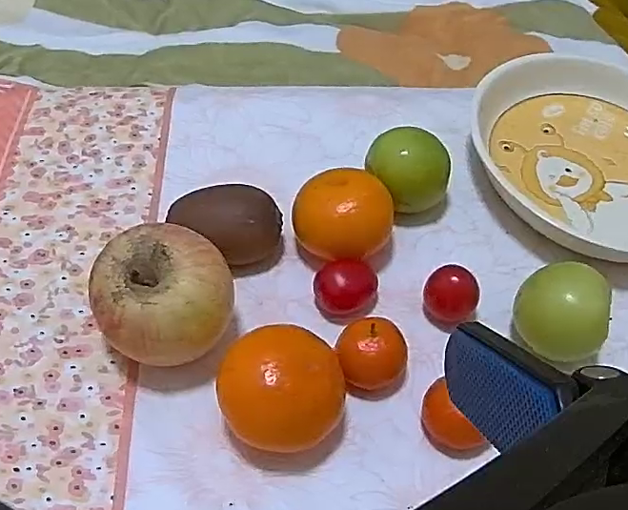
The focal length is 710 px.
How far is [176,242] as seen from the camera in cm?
34.1

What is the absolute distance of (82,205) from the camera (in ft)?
1.429

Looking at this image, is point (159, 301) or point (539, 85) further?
point (539, 85)

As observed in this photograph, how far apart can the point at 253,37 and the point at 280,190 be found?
46.2cm

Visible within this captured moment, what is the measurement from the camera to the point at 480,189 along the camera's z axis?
0.463 metres

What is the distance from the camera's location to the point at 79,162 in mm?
460

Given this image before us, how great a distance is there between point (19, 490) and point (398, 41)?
71.9cm

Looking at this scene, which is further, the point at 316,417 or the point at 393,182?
the point at 393,182

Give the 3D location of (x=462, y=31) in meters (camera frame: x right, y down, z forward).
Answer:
(0.199, -0.284, 0.882)

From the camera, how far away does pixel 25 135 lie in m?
0.473

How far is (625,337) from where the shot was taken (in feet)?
1.284

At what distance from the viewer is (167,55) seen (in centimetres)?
84.1

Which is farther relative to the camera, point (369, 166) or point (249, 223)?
point (369, 166)

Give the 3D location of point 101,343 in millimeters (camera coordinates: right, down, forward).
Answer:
(-114, 50, 372)

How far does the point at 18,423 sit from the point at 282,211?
20.4cm

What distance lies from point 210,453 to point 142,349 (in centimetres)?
6.1

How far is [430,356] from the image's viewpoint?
381 millimetres
